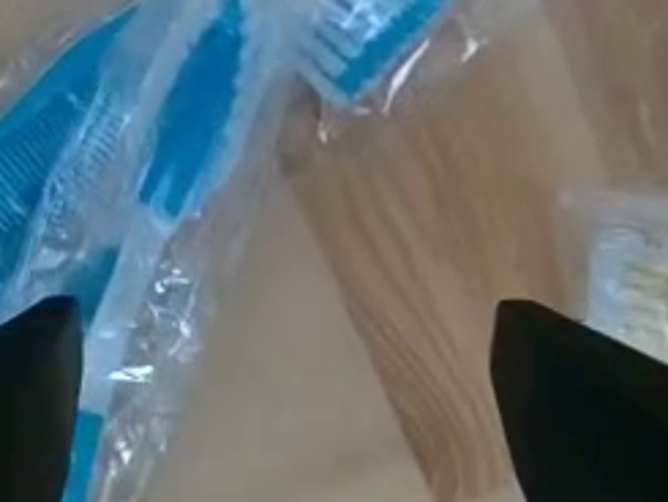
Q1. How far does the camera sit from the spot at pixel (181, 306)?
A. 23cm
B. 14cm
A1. B

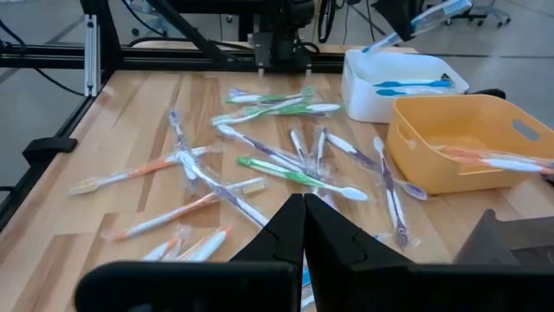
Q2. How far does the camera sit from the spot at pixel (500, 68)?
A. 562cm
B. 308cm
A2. B

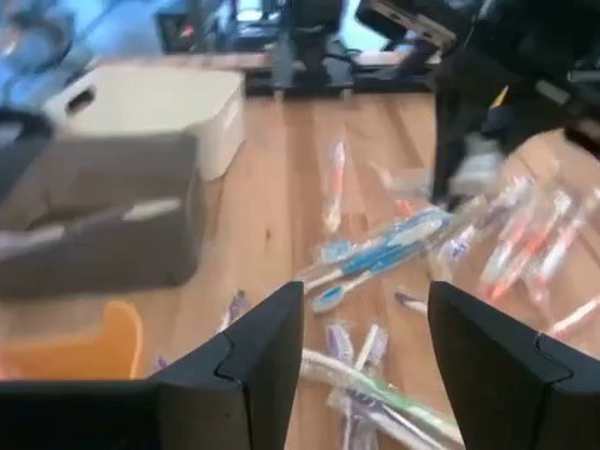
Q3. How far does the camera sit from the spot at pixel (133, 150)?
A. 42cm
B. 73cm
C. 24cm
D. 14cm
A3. A

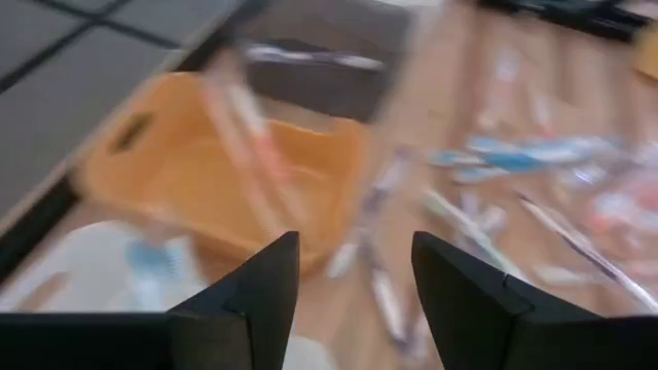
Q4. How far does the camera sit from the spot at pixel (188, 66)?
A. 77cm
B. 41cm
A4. B

